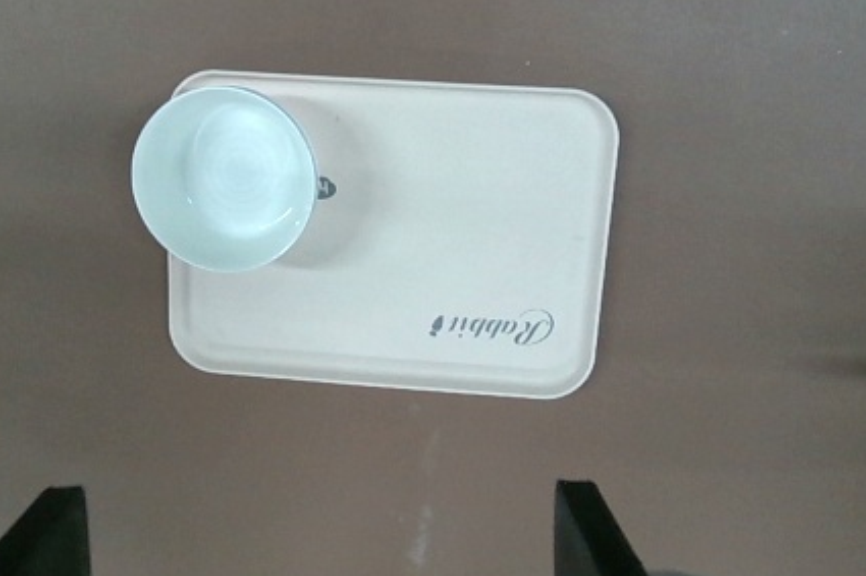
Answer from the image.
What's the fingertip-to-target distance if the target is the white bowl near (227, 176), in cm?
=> 39.4
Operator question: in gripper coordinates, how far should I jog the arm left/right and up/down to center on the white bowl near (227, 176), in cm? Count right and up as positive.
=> -9.1, 4.6
